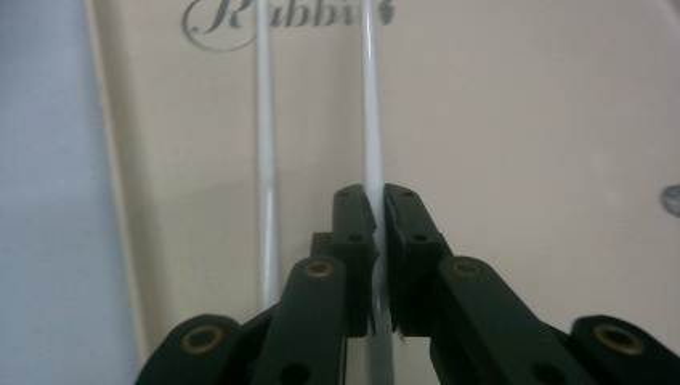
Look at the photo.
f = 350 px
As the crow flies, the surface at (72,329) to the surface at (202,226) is 0.045 meters.
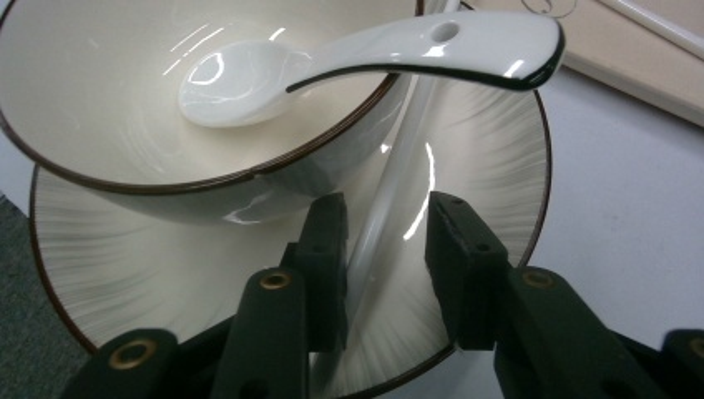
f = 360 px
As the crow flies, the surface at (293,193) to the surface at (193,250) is 0.080 meters.
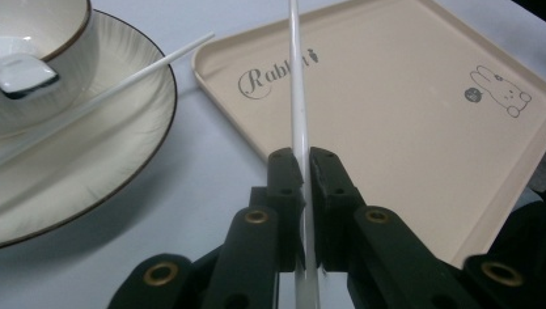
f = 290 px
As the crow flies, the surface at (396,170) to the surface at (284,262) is 0.186 meters.
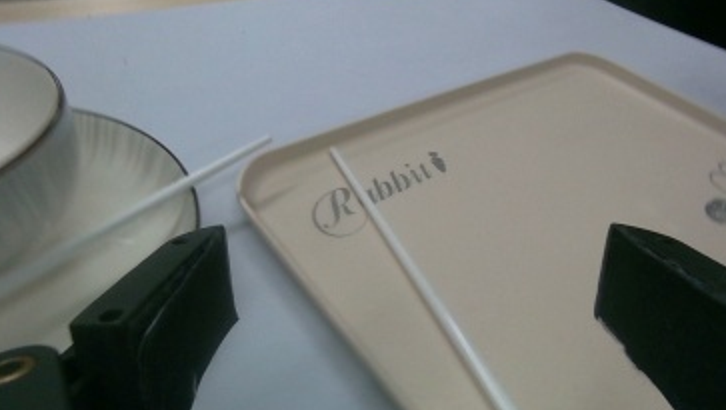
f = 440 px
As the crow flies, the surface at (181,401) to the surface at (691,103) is 0.444 meters.
